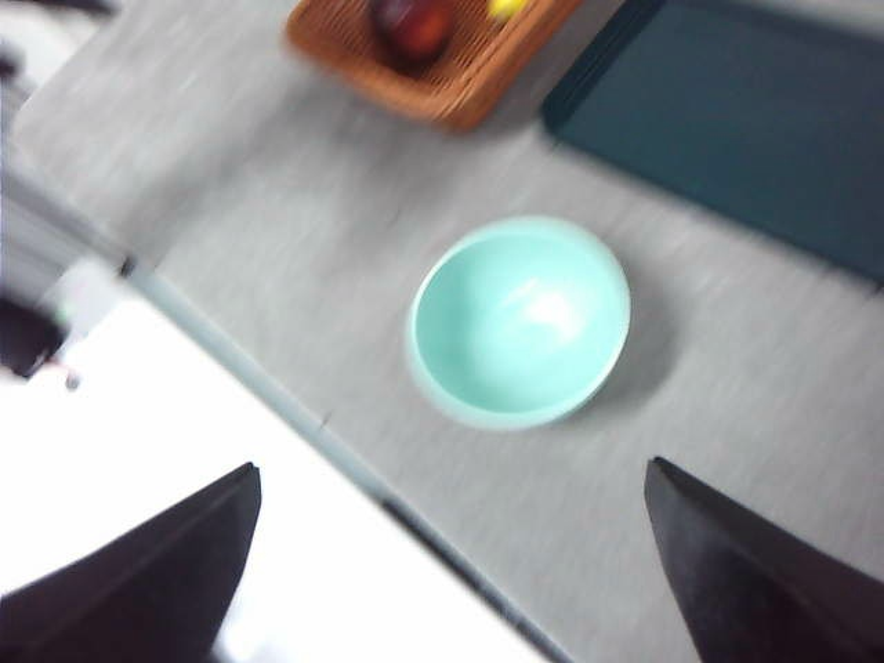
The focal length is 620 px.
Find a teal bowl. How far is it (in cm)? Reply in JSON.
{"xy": [521, 321], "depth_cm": 39.1}
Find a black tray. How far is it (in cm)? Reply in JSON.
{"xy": [747, 125], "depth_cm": 39.0}
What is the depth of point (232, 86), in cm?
57.2
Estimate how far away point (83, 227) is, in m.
0.558
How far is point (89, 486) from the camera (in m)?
0.447
